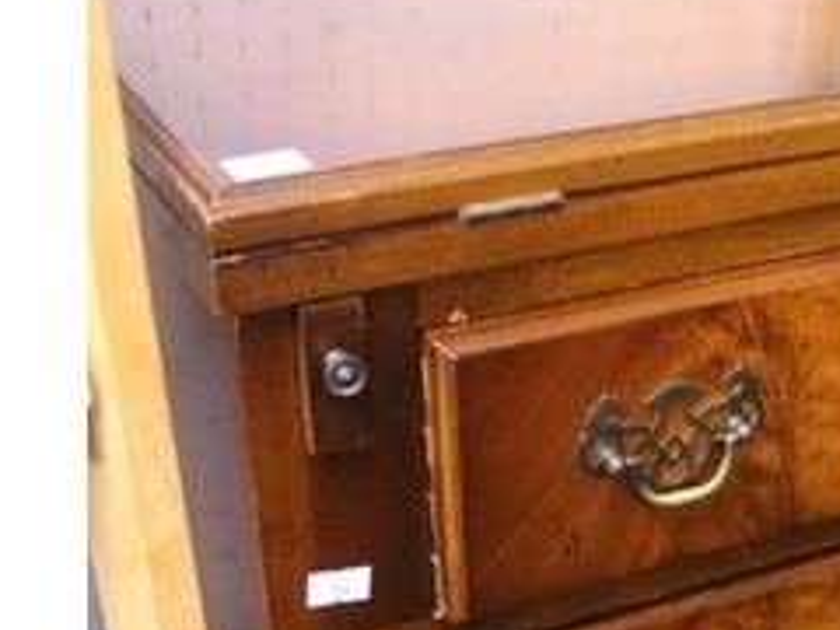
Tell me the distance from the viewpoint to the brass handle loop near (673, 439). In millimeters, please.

1233 mm.

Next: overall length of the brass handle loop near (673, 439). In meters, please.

0.084 m.

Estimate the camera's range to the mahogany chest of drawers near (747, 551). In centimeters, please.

130.7 cm.

